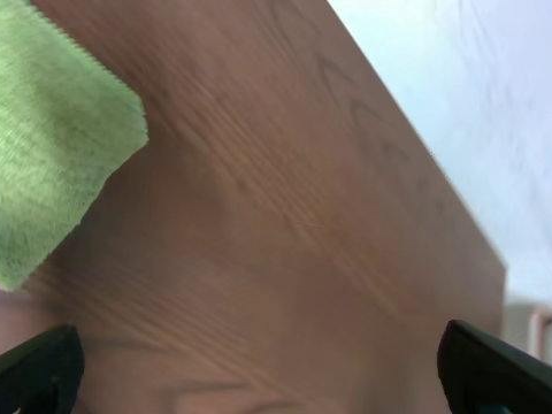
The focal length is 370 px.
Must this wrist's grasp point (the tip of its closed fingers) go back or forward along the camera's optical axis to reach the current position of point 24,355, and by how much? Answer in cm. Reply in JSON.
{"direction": "back", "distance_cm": 2.1}

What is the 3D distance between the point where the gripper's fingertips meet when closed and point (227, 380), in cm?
32.3

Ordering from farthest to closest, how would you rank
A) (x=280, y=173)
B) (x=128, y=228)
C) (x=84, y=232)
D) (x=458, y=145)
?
(x=458, y=145) > (x=280, y=173) > (x=128, y=228) > (x=84, y=232)

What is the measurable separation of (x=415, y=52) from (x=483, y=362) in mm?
647

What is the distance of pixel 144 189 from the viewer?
1.100 ft

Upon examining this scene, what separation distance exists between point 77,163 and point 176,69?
227 mm

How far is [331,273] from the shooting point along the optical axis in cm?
51.8

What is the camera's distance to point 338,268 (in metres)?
0.529

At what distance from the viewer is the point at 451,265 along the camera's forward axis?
80.2 cm

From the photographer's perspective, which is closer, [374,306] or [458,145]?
[374,306]

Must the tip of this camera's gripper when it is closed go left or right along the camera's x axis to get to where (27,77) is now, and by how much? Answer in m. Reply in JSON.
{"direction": "left", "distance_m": 0.094}

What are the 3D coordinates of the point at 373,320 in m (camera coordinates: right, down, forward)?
(0.147, 0.173, 0.579)

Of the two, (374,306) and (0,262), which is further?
(374,306)

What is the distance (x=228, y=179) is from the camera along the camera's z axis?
405 millimetres

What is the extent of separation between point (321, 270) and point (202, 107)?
0.260 m

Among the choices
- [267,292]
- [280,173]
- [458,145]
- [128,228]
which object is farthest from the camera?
[458,145]

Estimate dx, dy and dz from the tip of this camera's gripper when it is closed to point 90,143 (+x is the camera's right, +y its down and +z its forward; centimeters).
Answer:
(-8.2, -6.4, 7.7)

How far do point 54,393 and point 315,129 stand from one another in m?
0.472

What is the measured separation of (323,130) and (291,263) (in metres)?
0.196

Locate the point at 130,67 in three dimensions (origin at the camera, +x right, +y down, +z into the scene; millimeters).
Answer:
(-134, -129, 335)

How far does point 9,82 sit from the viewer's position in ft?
0.469

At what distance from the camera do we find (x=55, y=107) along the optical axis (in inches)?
6.10

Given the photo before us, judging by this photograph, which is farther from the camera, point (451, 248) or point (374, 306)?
point (451, 248)

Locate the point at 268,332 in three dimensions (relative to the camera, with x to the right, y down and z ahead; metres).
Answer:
(-0.009, 0.144, 0.426)

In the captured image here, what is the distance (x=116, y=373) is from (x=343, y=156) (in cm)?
40.6

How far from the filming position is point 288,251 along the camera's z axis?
461 millimetres

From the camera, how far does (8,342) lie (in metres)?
0.252
